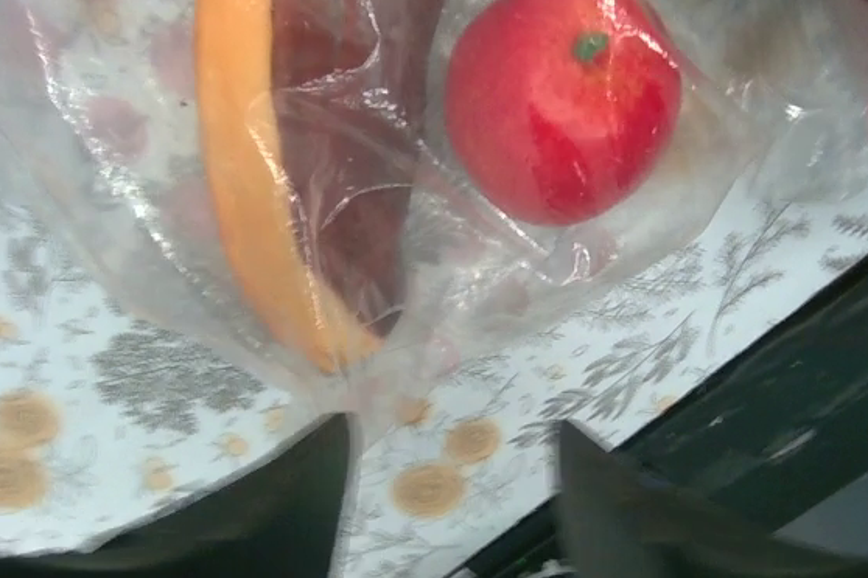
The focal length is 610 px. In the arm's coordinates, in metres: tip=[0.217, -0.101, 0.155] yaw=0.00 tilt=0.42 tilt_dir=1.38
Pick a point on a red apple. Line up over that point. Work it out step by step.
Red apple: pixel (562, 100)
Going straight down, the gripper lands at: (430, 267)
Error right in the image ≈ 0.034 m
Error up in the image ≈ 0.071 m
Image right, in the arm's axes = (cos(yaw), sin(yaw)) = (cos(0.00), sin(0.00)) = (1.000, 0.000)
Image up, in the arm's axes = (-sin(yaw), cos(yaw)) = (0.000, 1.000)
Move = error right × image right + error up × image up = 0.034 × (1.000, 0.000) + 0.071 × (0.000, 1.000) = (0.034, 0.071) m
Goal = tip + move = (0.217, -0.101) + (0.034, 0.071) = (0.251, -0.030) m
Length of the move = √(0.034² + 0.071²) = 0.079 m
Lined up to begin with (within 0.02 m)? 0.079 ≥ 0.02, so no
